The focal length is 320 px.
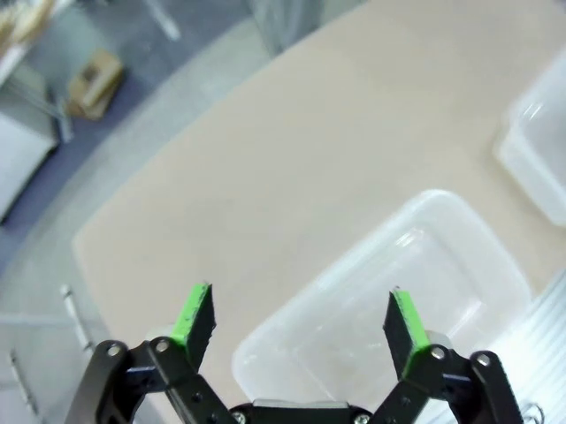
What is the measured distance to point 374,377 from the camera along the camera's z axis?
0.391 m

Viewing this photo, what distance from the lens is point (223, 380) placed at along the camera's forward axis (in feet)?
1.423

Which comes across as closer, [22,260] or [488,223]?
[488,223]

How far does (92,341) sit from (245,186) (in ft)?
4.806

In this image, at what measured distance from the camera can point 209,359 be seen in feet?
1.456

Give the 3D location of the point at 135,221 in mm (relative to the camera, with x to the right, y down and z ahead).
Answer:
(-256, 8, 518)

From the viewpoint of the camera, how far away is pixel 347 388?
0.395 meters

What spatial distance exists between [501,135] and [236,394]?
0.569m

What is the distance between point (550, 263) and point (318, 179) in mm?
386

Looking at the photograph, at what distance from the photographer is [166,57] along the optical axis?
1.574m

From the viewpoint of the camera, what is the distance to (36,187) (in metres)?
1.685

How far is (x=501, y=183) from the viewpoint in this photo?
1.303 feet

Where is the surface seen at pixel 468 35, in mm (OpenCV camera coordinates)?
(337, -328, 446)

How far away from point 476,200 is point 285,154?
29.3 centimetres

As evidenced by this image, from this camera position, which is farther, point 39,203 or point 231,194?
point 39,203

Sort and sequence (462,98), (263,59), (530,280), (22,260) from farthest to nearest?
(22,260) > (263,59) > (462,98) > (530,280)

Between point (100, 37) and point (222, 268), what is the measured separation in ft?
7.240

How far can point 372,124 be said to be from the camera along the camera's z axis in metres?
0.456

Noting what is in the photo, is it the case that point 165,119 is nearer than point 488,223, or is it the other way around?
point 488,223

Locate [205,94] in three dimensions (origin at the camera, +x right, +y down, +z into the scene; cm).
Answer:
(-37.8, -60.2, 146.7)

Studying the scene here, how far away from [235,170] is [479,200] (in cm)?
37.1

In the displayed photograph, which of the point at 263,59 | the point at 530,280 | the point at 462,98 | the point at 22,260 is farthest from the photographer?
the point at 22,260

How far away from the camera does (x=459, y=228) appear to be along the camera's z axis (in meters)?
0.402
